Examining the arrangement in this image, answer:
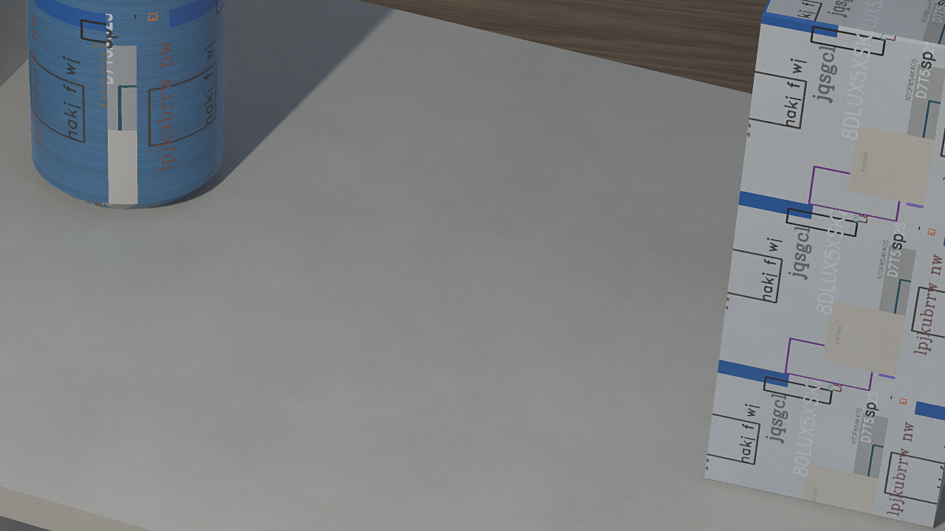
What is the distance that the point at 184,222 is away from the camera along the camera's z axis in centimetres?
104.1

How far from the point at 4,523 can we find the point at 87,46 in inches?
10.70

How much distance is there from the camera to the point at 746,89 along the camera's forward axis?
315.9cm

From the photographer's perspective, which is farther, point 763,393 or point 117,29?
point 117,29

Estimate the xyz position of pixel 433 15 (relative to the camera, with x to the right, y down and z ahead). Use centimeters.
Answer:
(-4.0, -26.1, 324.8)

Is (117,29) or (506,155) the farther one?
(506,155)

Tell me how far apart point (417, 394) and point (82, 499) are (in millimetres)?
114

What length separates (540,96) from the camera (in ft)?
3.67

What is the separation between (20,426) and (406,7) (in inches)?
91.91

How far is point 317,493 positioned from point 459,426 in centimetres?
5.5

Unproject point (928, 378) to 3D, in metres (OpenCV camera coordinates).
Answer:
(0.132, 0.033, 0.900)

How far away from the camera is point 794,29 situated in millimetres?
850

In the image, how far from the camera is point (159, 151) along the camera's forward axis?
1.03m

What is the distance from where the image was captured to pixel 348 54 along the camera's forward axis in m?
1.14

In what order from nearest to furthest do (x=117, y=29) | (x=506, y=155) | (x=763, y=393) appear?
1. (x=763, y=393)
2. (x=117, y=29)
3. (x=506, y=155)

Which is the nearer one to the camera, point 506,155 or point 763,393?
point 763,393

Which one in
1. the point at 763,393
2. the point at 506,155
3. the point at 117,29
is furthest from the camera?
the point at 506,155

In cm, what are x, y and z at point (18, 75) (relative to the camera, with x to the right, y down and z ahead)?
(-16.2, -6.8, 111.2)

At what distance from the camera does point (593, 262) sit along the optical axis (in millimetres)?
1035

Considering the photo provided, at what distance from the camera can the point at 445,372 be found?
0.98 metres

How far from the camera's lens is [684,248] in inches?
41.12

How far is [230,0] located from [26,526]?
0.23m
